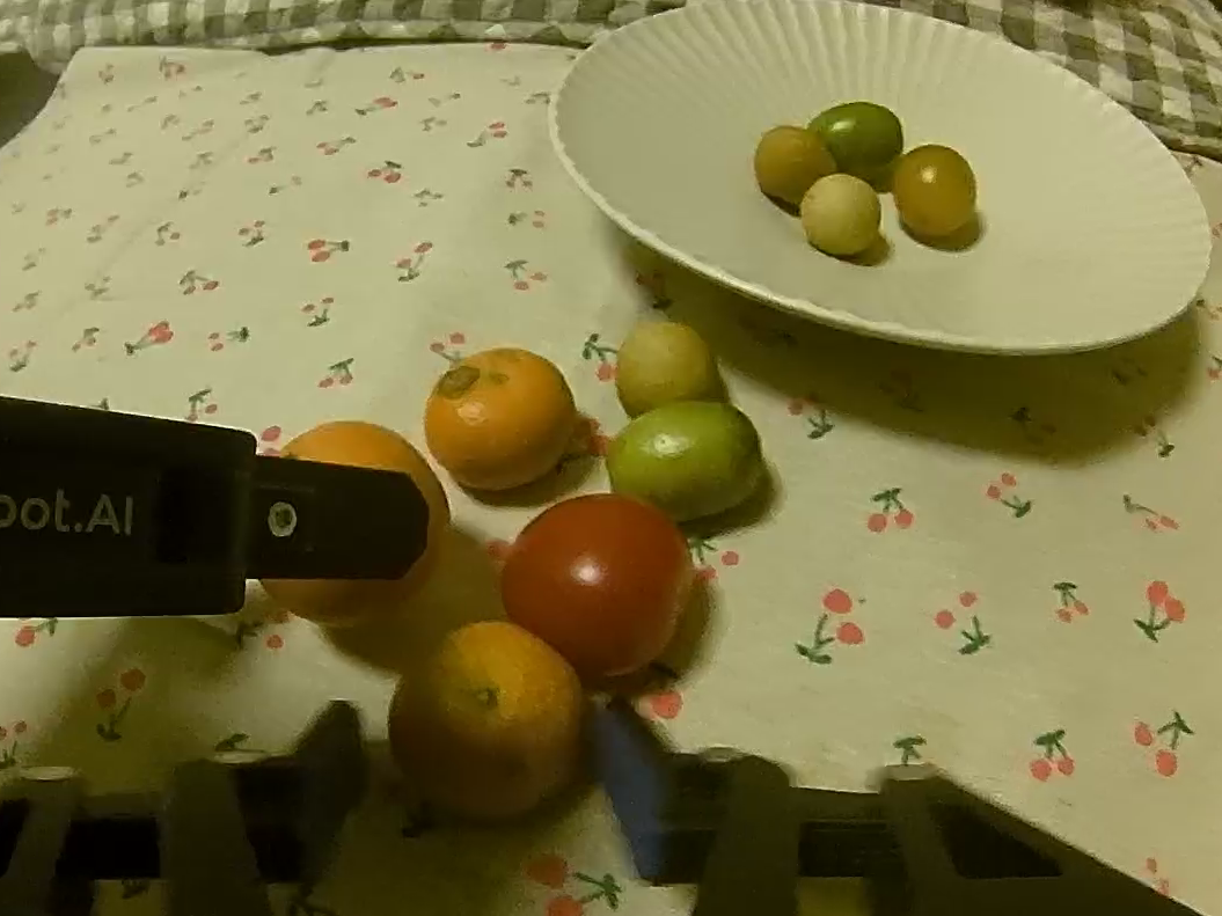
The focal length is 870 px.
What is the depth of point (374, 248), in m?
0.272
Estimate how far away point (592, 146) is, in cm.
23.2
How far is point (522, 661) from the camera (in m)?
0.130
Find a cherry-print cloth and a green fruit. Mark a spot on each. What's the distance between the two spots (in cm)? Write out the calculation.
Cherry-print cloth: pixel (1117, 586), depth ≈ 16.0 cm
Green fruit: pixel (692, 460), depth ≈ 17.9 cm
Offset in the image plane ≈ 10.6 cm
Depth offset = 17.9 - 16.0 = 1.9 cm
Total distance = sqrt(offset in the image plane^2 + depth offset^2) = sqrt(10.6^2 + 1.9^2) = 10.8 cm
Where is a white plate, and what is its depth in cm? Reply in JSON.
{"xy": [1091, 251], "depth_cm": 20.1}
